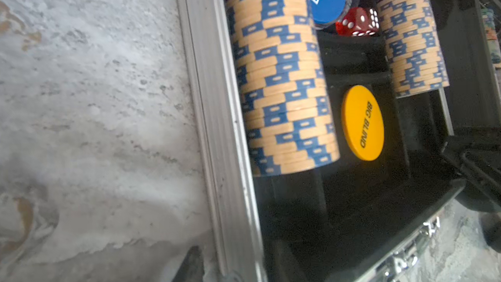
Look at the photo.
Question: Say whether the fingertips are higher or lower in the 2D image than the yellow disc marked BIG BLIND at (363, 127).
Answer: lower

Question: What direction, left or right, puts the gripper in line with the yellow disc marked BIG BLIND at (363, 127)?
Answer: right

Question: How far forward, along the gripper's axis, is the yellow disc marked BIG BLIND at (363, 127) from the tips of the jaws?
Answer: 80 millimeters

